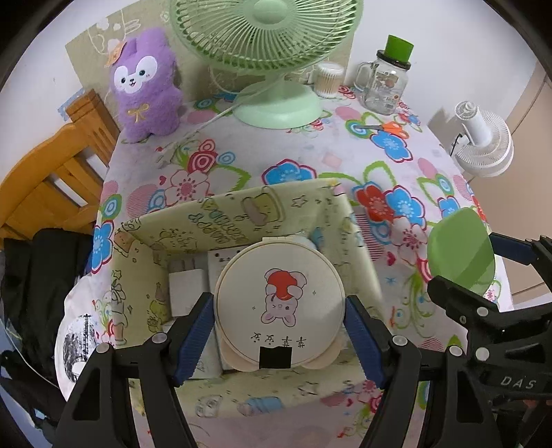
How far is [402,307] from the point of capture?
0.719 feet

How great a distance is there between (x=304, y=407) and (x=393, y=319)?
145mm

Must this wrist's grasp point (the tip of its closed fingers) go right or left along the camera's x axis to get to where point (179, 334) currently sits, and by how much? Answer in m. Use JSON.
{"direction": "left", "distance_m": 0.040}

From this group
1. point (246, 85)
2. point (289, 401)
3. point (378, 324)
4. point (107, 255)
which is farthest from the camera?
point (246, 85)

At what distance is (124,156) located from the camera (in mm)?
309

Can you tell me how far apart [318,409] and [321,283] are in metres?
0.175

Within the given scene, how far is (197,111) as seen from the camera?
1.153ft

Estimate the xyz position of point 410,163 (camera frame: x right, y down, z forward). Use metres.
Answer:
(0.238, -0.140, 0.310)

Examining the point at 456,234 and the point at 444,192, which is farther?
the point at 444,192

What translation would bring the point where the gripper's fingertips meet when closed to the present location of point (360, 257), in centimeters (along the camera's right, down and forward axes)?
(5.9, -2.3, 1.3)

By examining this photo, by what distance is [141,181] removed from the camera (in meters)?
0.284

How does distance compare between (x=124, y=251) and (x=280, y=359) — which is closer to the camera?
(x=280, y=359)

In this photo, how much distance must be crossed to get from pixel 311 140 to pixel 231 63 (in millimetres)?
179

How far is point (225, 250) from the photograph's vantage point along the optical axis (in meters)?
0.213

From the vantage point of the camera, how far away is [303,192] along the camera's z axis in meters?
0.167

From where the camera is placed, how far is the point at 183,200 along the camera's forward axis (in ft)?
0.885

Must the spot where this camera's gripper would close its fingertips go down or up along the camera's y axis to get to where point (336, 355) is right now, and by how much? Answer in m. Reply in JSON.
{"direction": "down", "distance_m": 0.030}

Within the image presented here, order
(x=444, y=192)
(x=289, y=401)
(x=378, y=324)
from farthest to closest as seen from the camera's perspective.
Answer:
(x=444, y=192)
(x=289, y=401)
(x=378, y=324)

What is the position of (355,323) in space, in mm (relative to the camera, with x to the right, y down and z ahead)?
(37, 39, 91)

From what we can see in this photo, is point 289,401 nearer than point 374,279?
Yes

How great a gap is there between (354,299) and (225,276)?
72 millimetres

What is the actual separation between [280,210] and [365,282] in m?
0.091

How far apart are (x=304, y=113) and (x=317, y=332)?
1.167 feet

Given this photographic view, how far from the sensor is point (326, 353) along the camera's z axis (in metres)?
0.104

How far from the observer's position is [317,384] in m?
0.111

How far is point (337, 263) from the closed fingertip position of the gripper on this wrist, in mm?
69

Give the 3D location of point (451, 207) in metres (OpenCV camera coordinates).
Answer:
(0.304, -0.058, 0.278)
